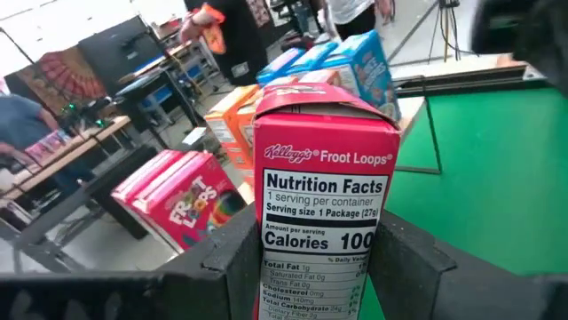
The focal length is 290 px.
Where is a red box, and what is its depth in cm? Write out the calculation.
Position in the image: (190, 200)
Endpoints: (158, 225), (225, 173)
Span in the image = sqrt((225 - 158)^2 + (225 - 173)^2) = 85 px
Actual span: about 7.2 cm
Distance from the camera = focal length * actual span / span in the image = 290 * 7.2 / 85 = 24.6 cm
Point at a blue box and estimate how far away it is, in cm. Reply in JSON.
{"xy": [358, 60], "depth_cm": 31.6}
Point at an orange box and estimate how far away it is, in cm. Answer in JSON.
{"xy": [324, 76], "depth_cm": 29.4}
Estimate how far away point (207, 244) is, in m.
0.071
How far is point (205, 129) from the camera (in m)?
3.474
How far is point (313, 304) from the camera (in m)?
0.096
